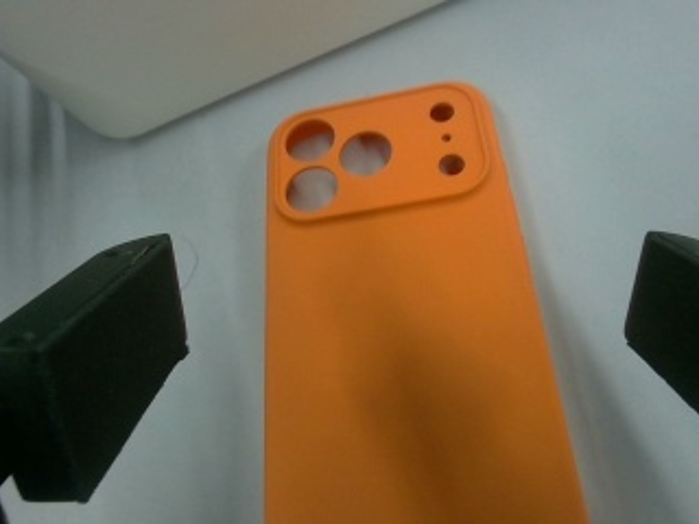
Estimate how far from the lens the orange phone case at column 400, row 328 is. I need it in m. 0.126m.
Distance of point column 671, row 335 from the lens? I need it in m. 0.080m.
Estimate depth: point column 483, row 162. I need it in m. 0.138m.
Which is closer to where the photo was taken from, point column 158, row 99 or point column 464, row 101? Point column 464, row 101.
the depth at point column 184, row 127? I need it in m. 0.190m.
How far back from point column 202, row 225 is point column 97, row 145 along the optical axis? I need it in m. 0.028m.
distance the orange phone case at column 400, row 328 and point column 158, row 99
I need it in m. 0.123m.
